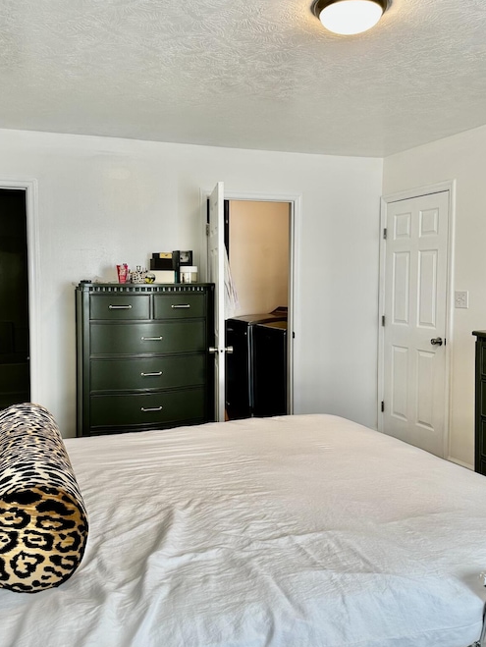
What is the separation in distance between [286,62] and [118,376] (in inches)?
85.2

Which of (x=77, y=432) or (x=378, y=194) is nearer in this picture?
(x=77, y=432)

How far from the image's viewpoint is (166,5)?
6.69ft

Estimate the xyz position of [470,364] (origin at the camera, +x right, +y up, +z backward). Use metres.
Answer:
(1.60, -0.29, -3.90)

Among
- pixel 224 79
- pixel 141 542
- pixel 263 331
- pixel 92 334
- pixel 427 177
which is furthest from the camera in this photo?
pixel 263 331

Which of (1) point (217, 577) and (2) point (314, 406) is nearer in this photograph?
(1) point (217, 577)

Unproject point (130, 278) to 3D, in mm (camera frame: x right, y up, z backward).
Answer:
(-814, 326, -3891)

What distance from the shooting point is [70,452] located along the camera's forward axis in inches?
83.3

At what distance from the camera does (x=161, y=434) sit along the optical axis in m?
2.40

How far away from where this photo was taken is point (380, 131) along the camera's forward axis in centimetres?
388

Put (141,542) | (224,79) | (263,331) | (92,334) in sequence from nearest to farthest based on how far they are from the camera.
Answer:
(141,542) → (224,79) → (92,334) → (263,331)

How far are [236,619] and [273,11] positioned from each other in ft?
6.79

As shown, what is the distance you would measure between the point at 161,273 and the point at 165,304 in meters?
0.37

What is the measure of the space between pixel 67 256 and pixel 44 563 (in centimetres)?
306

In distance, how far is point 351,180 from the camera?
15.4 ft

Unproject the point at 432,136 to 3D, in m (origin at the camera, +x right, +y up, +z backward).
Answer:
(1.39, 1.37, -4.04)

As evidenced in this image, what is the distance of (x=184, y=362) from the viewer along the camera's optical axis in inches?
149

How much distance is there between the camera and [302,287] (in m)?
4.63

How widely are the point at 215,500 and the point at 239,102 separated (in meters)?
2.40

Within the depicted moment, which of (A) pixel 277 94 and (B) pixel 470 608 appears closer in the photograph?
(B) pixel 470 608

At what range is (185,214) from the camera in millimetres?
4221

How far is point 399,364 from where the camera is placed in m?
4.68

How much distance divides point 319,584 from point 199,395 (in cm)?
266
